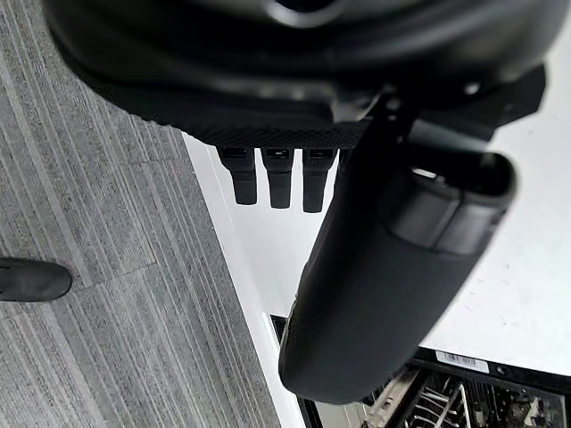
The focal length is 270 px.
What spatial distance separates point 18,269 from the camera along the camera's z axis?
0.43m

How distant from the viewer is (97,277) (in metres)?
0.51

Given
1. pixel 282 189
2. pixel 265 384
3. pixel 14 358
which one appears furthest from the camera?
pixel 265 384

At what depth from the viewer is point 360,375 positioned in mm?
60

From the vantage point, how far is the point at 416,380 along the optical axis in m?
0.37

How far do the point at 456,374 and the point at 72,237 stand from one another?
661 millimetres

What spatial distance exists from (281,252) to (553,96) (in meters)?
0.41

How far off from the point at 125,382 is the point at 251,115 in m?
0.67

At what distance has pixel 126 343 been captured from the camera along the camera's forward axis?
534 millimetres

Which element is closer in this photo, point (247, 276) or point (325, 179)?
point (325, 179)

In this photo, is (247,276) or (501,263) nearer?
(501,263)

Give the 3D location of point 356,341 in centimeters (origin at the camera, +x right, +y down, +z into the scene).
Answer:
(1.1, 2.3, 5.3)

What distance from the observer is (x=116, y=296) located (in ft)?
1.74

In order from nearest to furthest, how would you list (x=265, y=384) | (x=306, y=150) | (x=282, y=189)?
1. (x=306, y=150)
2. (x=282, y=189)
3. (x=265, y=384)

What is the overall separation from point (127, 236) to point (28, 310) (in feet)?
0.63

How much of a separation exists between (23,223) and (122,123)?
0.849ft

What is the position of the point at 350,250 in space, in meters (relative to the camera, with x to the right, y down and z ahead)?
(0.009, 0.004, 0.044)

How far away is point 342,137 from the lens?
0.232ft

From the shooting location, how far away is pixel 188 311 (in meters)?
0.62

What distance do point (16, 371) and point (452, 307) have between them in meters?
0.67

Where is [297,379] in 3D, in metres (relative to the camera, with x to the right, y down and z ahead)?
(0.000, 0.037, 0.065)

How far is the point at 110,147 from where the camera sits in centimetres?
54.3

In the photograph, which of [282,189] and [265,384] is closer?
[282,189]
